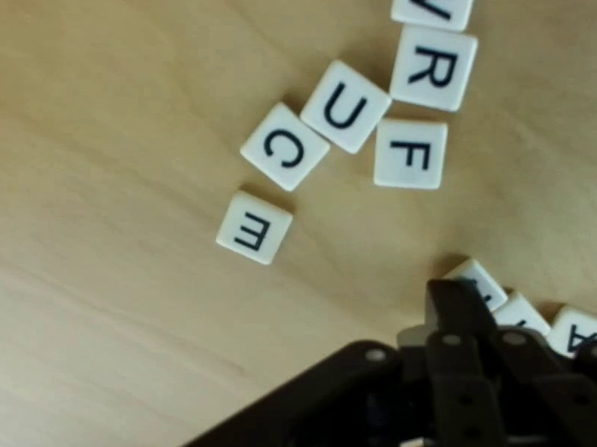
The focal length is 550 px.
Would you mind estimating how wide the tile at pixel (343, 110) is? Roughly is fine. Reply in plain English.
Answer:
The breadth of the tile at pixel (343, 110) is about 2 cm.
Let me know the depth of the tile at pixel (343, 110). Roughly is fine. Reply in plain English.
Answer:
In this image, the depth of the tile at pixel (343, 110) is roughly 15 cm.
